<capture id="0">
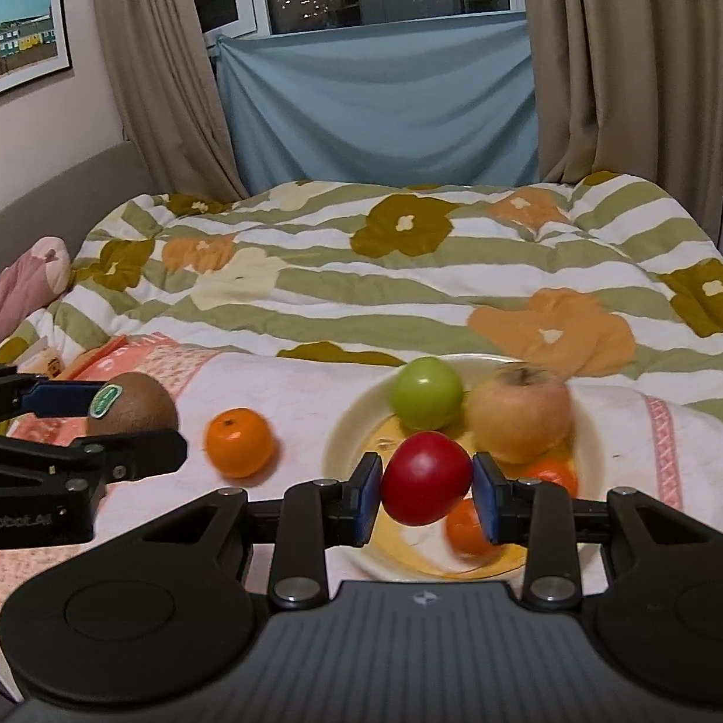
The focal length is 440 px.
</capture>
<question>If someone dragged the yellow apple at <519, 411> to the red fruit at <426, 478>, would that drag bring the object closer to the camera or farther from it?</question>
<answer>closer</answer>
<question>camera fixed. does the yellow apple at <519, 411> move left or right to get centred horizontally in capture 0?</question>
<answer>left</answer>
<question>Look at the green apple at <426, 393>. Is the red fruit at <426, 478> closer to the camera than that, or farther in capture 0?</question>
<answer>closer</answer>
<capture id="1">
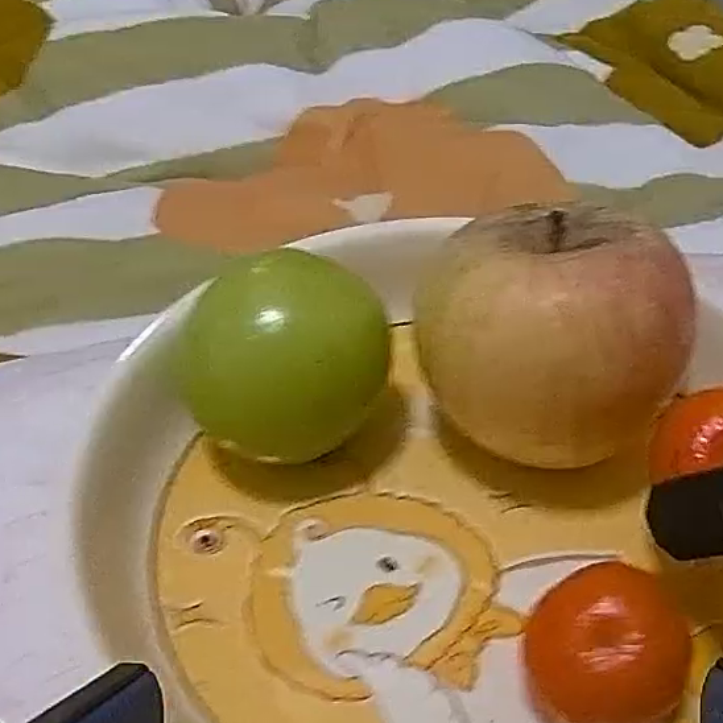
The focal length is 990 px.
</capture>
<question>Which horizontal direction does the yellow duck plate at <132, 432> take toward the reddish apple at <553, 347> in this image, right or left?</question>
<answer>right</answer>
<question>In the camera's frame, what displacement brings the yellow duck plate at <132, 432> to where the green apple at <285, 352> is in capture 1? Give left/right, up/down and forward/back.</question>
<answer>right by 4.2 centimetres, up by 1.9 centimetres, back by 0.8 centimetres</answer>
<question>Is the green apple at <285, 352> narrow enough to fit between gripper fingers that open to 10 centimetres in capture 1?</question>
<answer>yep</answer>
